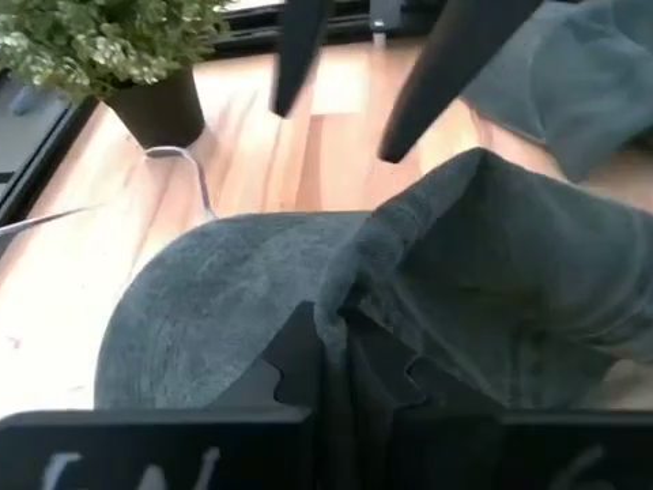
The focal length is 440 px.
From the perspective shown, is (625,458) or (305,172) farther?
(305,172)

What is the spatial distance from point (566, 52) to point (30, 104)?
305.2cm

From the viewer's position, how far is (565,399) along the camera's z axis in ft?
0.65

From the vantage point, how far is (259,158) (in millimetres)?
389

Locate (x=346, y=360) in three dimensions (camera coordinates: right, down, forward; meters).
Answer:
(0.004, 0.022, 0.086)

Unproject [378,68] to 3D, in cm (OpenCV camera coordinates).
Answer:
(5.1, -17.7, 44.9)

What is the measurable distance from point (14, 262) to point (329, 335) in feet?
1.23

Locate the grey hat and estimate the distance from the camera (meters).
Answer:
[421, 294], 0.154 meters

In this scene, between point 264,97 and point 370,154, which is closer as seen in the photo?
point 370,154

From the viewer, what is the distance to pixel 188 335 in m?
0.14

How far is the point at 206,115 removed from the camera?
443 millimetres

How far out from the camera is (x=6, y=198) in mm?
384

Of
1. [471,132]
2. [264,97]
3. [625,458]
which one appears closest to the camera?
[625,458]

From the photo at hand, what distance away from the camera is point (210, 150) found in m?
0.41

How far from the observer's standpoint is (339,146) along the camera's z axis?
384mm

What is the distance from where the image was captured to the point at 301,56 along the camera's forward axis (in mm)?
100

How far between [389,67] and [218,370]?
39.4cm

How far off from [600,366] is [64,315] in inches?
13.14
